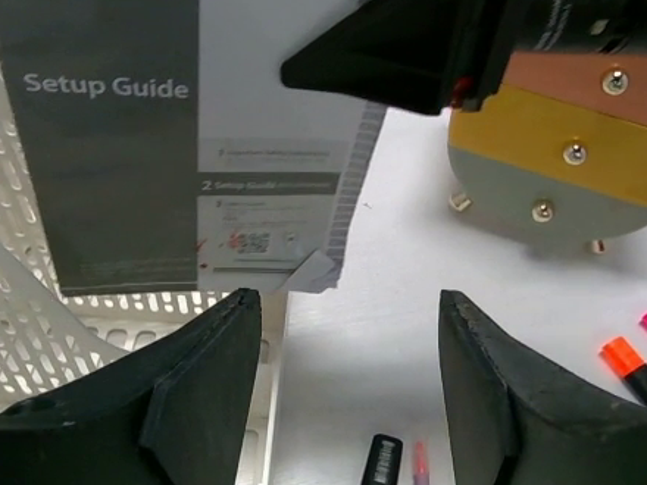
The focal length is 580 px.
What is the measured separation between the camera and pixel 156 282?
14.89 inches

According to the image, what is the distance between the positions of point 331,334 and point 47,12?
0.34 meters

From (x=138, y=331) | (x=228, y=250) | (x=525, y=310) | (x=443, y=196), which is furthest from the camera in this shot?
(x=443, y=196)

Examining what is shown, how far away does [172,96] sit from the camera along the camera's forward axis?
0.939 ft

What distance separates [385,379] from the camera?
491mm

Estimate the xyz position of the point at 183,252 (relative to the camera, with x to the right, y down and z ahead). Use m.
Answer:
(-0.086, 0.006, 0.365)

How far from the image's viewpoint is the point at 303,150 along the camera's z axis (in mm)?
319

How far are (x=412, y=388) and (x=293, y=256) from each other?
182mm

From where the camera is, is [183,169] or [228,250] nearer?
[183,169]

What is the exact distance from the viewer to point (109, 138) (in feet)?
0.98

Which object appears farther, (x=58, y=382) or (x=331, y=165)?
(x=58, y=382)

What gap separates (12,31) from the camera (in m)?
0.25

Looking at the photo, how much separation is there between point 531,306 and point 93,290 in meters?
0.39

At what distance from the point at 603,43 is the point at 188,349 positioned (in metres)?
0.24

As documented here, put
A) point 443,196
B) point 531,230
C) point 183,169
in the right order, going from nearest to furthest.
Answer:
1. point 183,169
2. point 531,230
3. point 443,196

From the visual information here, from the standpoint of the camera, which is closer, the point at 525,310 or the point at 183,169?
the point at 183,169

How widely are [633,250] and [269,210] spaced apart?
0.46 m

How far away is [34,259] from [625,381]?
491 mm

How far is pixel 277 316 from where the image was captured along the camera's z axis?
453 millimetres

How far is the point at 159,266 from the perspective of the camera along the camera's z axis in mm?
369

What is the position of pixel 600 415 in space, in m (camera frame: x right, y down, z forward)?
(0.033, 0.021, 0.067)

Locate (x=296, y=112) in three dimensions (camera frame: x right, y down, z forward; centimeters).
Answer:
(-1.4, -6.7, 29.9)

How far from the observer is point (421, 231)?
0.60 m
